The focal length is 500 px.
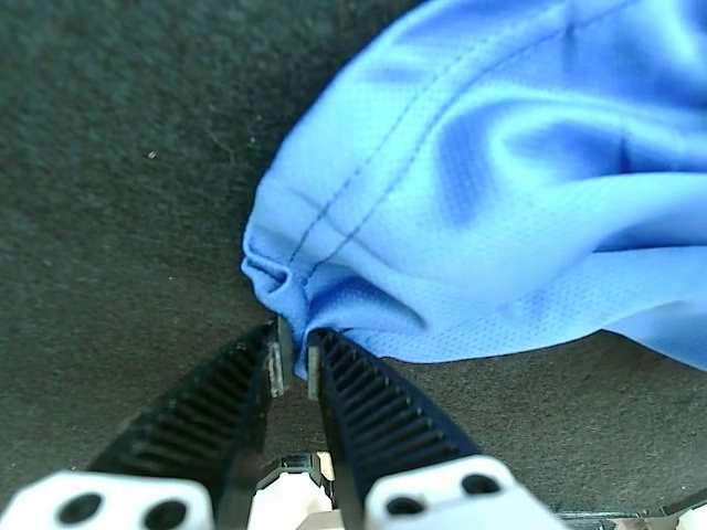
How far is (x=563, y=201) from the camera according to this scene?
0.119 m

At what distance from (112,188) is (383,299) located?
74 mm

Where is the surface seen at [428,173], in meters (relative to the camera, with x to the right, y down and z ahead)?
(0.021, -0.020, 0.119)

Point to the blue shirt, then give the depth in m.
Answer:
(475, 188), 0.118 m

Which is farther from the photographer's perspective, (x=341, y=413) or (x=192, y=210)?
(x=192, y=210)

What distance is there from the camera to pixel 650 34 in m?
0.110

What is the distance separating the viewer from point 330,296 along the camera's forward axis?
0.131 metres

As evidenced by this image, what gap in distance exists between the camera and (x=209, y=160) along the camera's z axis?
12.3cm

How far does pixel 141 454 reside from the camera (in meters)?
0.079

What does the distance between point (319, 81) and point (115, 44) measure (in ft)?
0.143

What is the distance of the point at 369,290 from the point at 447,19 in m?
0.065

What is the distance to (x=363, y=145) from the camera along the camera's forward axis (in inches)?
4.43

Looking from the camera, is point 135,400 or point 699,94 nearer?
point 699,94

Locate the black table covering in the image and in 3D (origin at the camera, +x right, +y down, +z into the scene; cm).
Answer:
(123, 166), at (-5.3, -2.2, 12.3)

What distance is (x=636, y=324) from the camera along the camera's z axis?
0.155 meters

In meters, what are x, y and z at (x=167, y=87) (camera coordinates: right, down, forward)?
(-0.039, -0.037, 0.112)

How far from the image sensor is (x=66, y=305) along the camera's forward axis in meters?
0.148

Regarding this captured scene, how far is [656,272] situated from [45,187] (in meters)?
0.163
